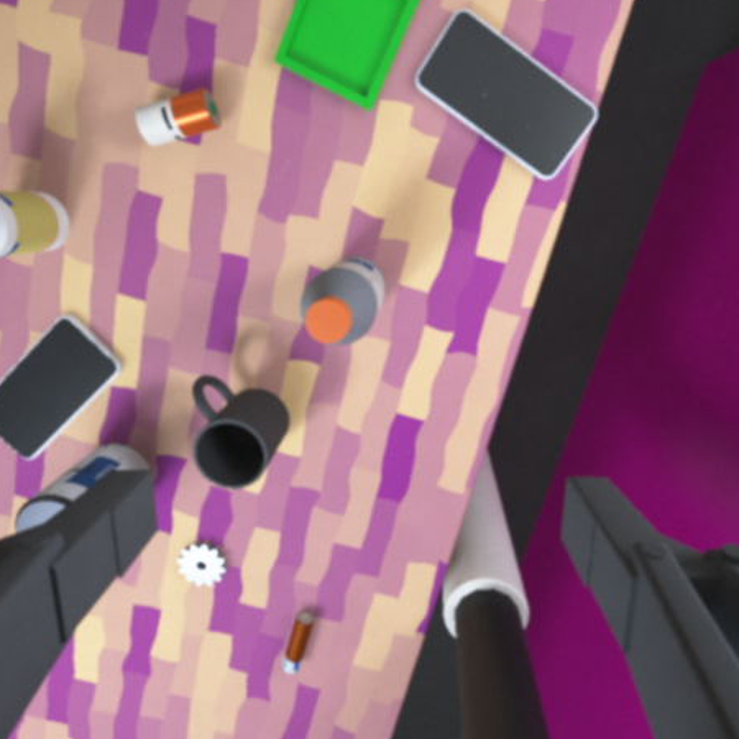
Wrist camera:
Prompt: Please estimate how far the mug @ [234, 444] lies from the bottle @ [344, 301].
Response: That's roughly 25 cm.

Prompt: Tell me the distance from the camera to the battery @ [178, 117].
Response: Roughly 45 cm.

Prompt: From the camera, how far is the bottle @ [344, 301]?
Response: The bottle @ [344, 301] sits about 38 cm away.

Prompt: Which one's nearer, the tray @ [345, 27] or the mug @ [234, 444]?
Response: Should be the tray.

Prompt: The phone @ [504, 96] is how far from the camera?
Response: Close to 44 cm.

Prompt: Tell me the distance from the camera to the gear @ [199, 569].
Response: About 62 cm.

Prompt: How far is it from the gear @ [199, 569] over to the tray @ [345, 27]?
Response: That's roughly 56 cm.

